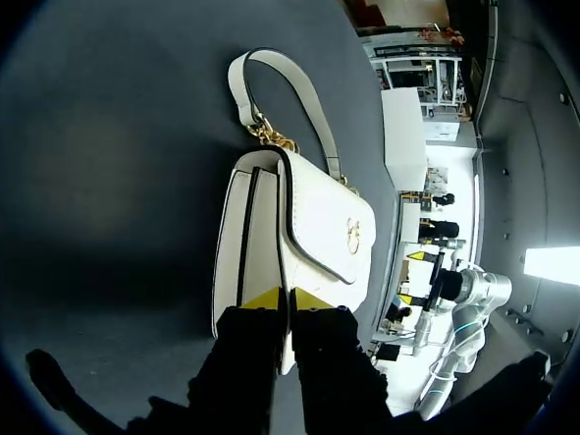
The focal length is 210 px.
<question>Along the viewing direction, how far away is the bag seen at column 306, row 228? Roughly is fine. Don't use digits.</question>
<answer>twelve centimetres</answer>
<question>Along the viewing direction, how far away is point column 237, row 73? Roughly is fine. Don't use digits.</question>
<answer>twelve centimetres</answer>
<question>Along the viewing direction, how far away is point column 428, row 212? Roughly is fine. Don't use digits.</question>
<answer>four hundred fifty-two centimetres</answer>
